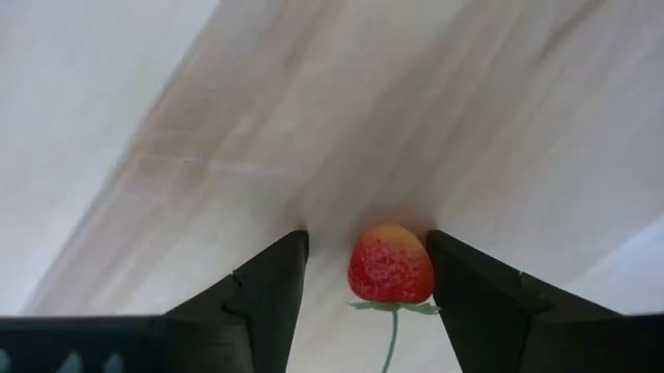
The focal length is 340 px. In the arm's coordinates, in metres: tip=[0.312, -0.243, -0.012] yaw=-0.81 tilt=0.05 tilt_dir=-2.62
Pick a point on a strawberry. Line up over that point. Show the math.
Strawberry: pixel (391, 265)
Going straight down, the gripper lands at: (365, 248)
Offset right in the picture ~ 0.006 m
Offset up in the picture ~ 0.005 m, after correcting for the viewing angle (in raw pixels, the point is below the landing spot)
Picture right, in the arm's axes = (cos(yaw), sin(yaw)) = (cos(-0.81), sin(-0.81)) = (0.689, -0.724)
Picture up, in the arm's axes = (-sin(yaw), cos(yaw)) = (0.724, 0.689)
Move = offset right * picture right + offset up * picture up = 0.006 * (0.689, -0.724) + 0.005 * (0.724, 0.689) = (0.008, -0.001) m
Target = tip + move = (0.312, -0.243) + (0.008, -0.001) = (0.320, -0.244) m
Distance to move = sqrt(0.008**2 + (-0.001)**2) = 0.008 m
Already lined up (within 0.02 m)? 0.008 < 0.02, so yes
